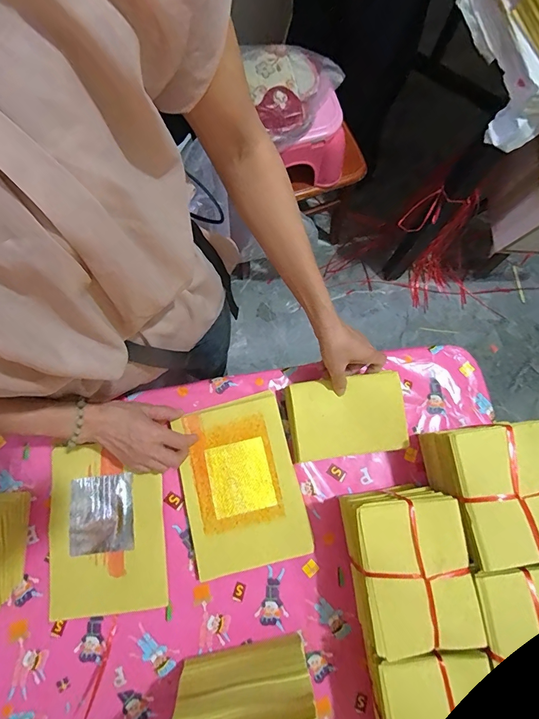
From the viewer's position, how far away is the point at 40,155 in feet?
0.61

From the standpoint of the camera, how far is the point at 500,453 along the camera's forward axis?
1.495 ft

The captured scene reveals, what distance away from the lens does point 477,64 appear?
1.26 m

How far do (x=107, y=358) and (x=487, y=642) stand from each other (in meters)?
0.50

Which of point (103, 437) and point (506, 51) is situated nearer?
point (103, 437)

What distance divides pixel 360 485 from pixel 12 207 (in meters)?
0.54

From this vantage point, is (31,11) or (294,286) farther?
(294,286)

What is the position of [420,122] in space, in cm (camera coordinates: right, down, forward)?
(55.9, -87.4, 138.2)

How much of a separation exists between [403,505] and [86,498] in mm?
438

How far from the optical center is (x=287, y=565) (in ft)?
1.80

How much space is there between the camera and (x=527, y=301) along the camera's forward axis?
4.623ft

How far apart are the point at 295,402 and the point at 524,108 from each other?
2.207 ft

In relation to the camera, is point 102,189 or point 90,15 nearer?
point 90,15

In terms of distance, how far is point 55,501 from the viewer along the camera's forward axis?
538mm

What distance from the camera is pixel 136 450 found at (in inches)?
18.69

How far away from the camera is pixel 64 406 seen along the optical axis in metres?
0.43

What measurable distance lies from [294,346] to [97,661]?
103.7 cm

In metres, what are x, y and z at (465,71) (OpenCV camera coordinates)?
(0.673, -0.987, 1.285)

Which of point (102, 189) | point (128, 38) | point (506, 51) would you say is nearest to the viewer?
point (128, 38)

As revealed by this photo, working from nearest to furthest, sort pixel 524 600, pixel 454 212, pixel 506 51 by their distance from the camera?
1. pixel 524 600
2. pixel 506 51
3. pixel 454 212

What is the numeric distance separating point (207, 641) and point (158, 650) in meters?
0.07

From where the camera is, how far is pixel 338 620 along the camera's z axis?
0.53m

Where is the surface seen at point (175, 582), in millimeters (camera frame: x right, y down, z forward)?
(-134, 318, 534)
